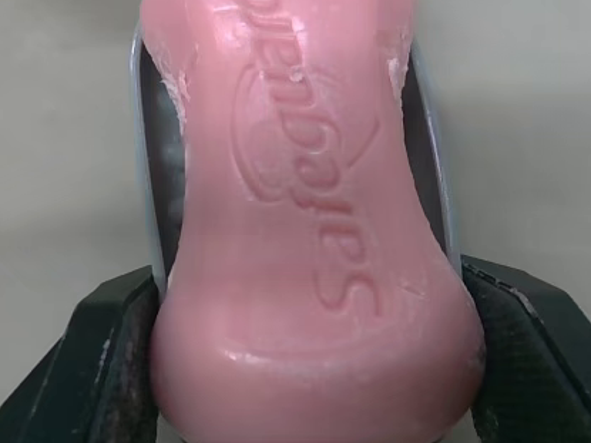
<question>Between point (19, 53) and point (506, 315), which is at greater depth?
A) point (19, 53) B) point (506, 315)</question>
<answer>A</answer>
<question>Between point (191, 432) and point (7, 227), which is at greater depth?
A) point (191, 432) B) point (7, 227)</question>
<answer>B</answer>
<question>What's the z-distance of the bar at (311, 254) from the camera?
A) 0.256 meters B) 0.076 meters C) 0.467 meters D) 0.140 meters</question>
<answer>B</answer>
<question>How far back from the lens is point (305, 289)?
A) 0.124 meters B) 0.075 meters</question>
<answer>B</answer>
<question>What distance is point (406, 194) from the camera at?
A) 0.616 meters B) 0.084 meters C) 0.163 meters D) 0.317 meters</question>
<answer>B</answer>
